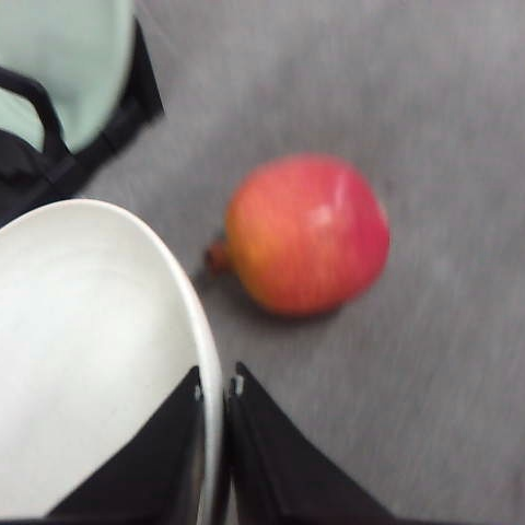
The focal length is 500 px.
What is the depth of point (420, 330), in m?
0.250
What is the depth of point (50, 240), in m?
0.203
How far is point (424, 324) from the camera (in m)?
0.252
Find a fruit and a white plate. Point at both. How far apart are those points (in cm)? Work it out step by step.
Fruit: at (305, 246), depth ≈ 21.5 cm
White plate: at (57, 338), depth ≈ 20.2 cm
Offset in the image plane ≈ 11.0 cm
Depth offset = 21.5 − 20.2 = 1.3 cm
Straight-line distance = √(offset in the image plane² + depth offset²) = √(11.0² + 1.3²) = 11.1 cm
